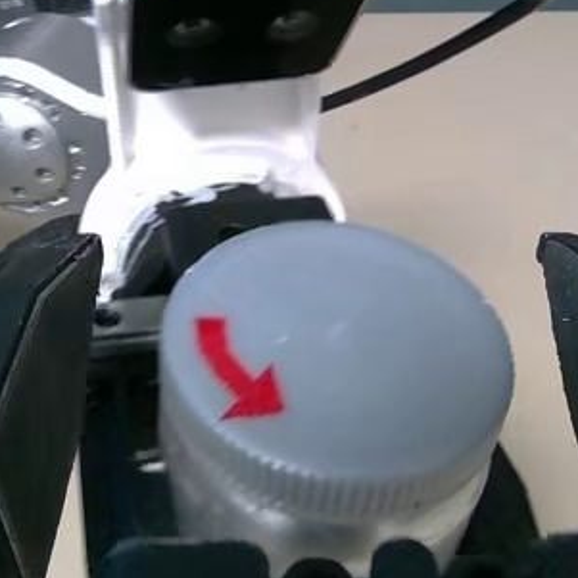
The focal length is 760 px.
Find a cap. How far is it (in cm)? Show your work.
Pixel: (331, 361)
Edge pixels: (160, 370), (511, 370)
Apparent size = 511 - 160 = 351 px
True size: about 5.0 cm
Distance from the camera = focal length * true size / apparent size = 760 * 5.0 / 351 = 10.8 cm
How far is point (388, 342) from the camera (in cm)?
11.2
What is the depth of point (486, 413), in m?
0.102
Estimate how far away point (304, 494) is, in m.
0.095
